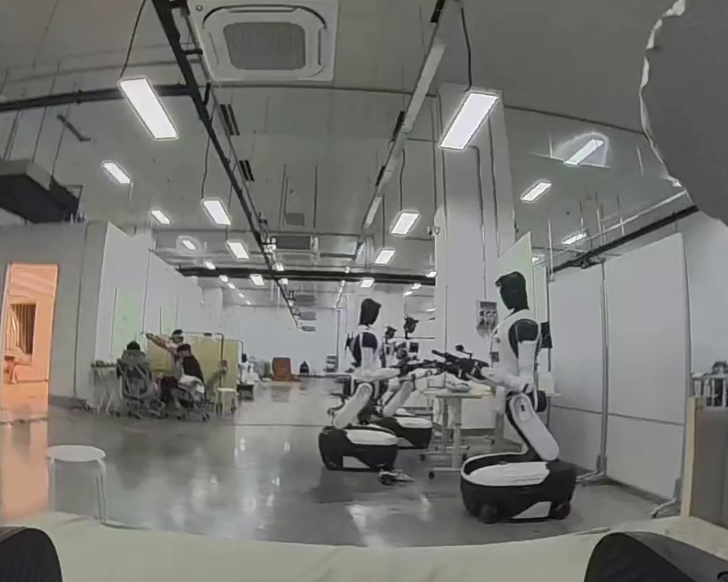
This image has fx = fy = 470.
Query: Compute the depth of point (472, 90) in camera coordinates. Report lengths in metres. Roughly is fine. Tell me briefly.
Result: About 4.2m.
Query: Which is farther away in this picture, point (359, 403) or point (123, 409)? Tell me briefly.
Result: Looks like point (123, 409).
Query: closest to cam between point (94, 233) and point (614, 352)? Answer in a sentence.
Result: Point (614, 352) is closer to the camera.
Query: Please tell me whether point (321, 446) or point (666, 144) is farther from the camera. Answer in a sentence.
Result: Point (321, 446) is further away.
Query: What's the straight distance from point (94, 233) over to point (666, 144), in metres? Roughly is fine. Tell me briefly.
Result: Approximately 7.8m.
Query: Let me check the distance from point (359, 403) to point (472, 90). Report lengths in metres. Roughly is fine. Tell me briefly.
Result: ~3.2m
